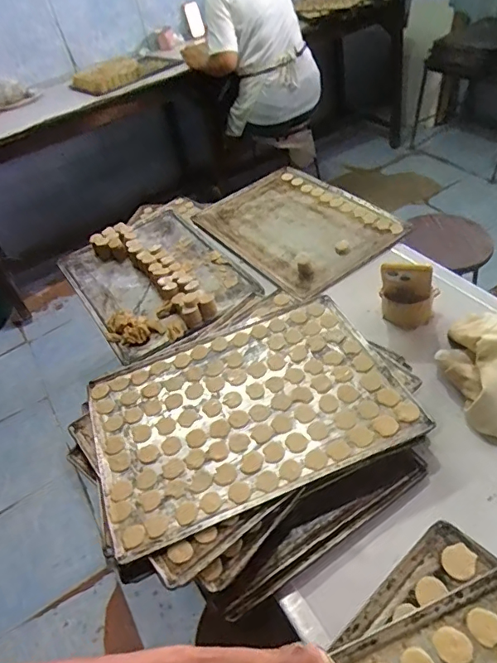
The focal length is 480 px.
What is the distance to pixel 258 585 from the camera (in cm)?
60.0

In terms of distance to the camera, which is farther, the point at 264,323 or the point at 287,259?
the point at 287,259

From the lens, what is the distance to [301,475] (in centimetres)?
64.4

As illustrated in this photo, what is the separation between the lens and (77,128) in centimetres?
211.4

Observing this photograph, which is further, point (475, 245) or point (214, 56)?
point (214, 56)

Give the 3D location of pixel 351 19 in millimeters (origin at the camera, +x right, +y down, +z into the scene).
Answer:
(524, -1585, 2462)

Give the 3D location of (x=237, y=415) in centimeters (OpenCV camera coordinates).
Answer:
(-1.7, 12.8, 73.9)

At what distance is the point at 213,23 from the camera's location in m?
1.945

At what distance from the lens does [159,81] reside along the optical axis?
221.0cm

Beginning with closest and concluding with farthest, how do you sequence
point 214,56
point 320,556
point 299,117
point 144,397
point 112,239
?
point 320,556
point 144,397
point 112,239
point 214,56
point 299,117

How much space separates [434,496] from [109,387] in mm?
533

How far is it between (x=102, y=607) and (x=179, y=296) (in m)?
1.036

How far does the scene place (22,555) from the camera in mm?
1550

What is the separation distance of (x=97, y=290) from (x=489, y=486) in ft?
2.878

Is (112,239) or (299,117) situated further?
(299,117)

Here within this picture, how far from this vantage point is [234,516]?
62.0 centimetres

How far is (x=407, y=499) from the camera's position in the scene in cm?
66.1

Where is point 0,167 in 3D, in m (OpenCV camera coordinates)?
(-1.005, -0.663, 1.962)

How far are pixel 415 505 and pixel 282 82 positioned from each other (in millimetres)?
1916

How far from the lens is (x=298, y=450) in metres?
0.678

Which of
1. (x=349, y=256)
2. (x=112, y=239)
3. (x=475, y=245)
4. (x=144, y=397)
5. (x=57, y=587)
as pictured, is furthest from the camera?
(x=57, y=587)

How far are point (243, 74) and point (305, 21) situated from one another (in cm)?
73.2

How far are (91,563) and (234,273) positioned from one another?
3.435 feet
